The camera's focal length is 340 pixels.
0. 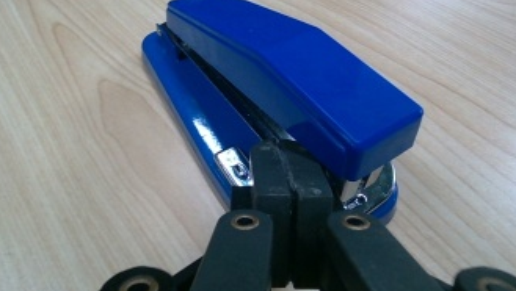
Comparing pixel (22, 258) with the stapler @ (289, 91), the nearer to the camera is the stapler @ (289, 91).
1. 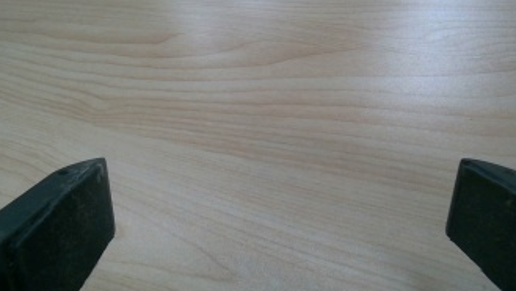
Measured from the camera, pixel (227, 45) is 21 centimetres away.
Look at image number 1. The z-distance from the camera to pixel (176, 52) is 21 centimetres.
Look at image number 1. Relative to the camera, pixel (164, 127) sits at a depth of 17 centimetres.
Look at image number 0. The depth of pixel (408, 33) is 19 centimetres.
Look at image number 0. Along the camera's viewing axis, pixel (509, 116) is 16 centimetres out.
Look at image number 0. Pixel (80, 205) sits 13 centimetres from the camera.
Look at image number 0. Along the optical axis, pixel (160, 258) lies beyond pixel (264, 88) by 2 centimetres.
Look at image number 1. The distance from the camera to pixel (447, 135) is 14 centimetres.
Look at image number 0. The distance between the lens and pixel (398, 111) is 8 centimetres.
